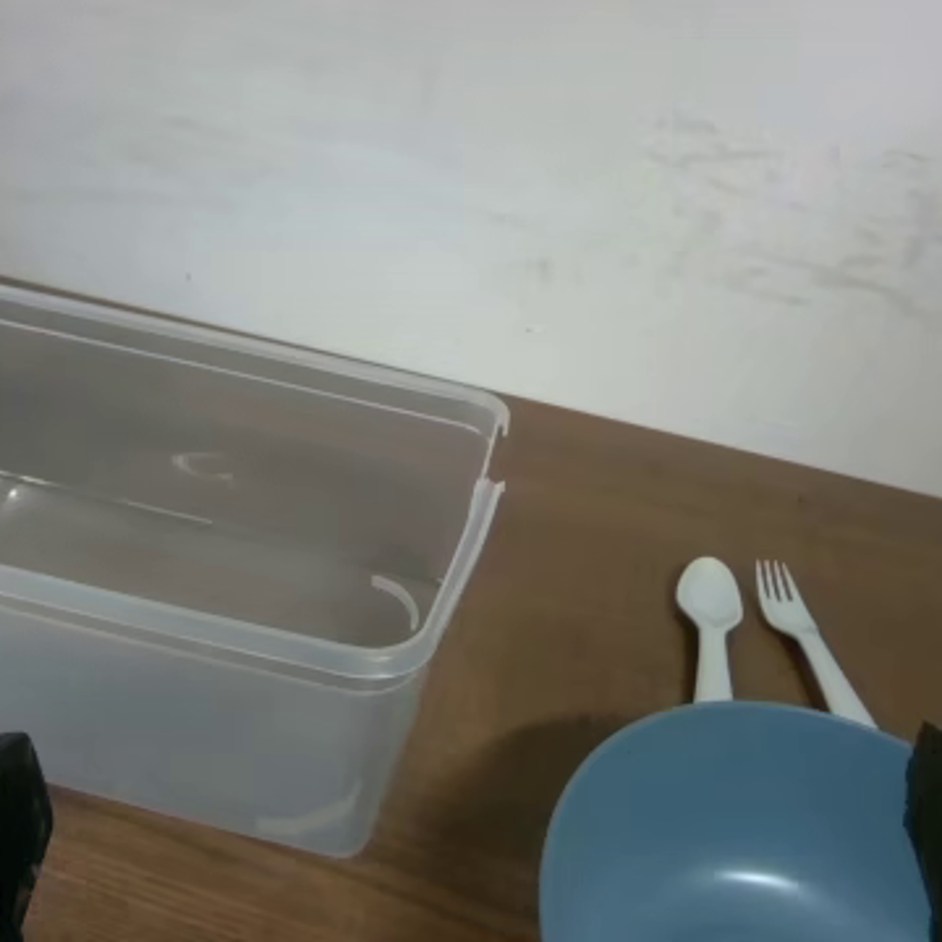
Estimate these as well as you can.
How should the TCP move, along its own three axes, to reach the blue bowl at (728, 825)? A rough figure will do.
right 9 centimeters, then down 15 centimeters, then forward 14 centimeters
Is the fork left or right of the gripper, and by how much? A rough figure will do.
right 17 centimeters
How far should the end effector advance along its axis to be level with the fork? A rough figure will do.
30 centimeters
